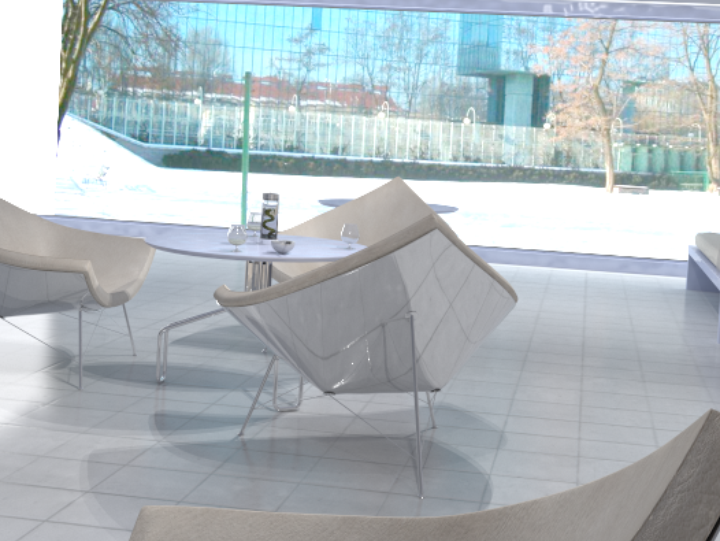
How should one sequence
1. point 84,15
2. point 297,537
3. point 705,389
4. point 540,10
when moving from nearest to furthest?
1. point 297,537
2. point 705,389
3. point 540,10
4. point 84,15

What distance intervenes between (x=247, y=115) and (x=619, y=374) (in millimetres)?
6655

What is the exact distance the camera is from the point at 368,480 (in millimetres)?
3430

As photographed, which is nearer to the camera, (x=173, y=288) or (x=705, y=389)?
(x=705, y=389)

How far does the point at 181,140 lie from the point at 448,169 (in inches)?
99.0

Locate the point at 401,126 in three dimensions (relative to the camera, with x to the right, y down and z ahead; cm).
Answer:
(38, -130, 1089)

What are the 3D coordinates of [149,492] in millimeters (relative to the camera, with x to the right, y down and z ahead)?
(-547, 576, 3222)

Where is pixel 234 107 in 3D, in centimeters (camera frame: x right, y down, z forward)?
(-116, -151, 1117)

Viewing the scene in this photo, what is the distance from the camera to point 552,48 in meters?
10.6

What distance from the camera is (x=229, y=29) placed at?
1110 cm

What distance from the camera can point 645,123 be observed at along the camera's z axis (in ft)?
34.4

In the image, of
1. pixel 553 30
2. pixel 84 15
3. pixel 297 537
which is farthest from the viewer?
pixel 84 15

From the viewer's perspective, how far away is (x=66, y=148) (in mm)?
11519

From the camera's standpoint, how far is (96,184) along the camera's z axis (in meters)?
11.5

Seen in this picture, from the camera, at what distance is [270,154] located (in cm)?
1115

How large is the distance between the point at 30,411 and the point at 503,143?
7.31 m

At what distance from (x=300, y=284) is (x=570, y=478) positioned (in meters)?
0.98

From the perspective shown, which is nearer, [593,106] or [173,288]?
[173,288]

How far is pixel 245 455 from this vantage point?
11.9ft

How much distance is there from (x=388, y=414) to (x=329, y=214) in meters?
1.59

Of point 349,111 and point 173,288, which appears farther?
point 349,111

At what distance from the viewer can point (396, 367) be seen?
350 cm

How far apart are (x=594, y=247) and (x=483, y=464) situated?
23.9 feet
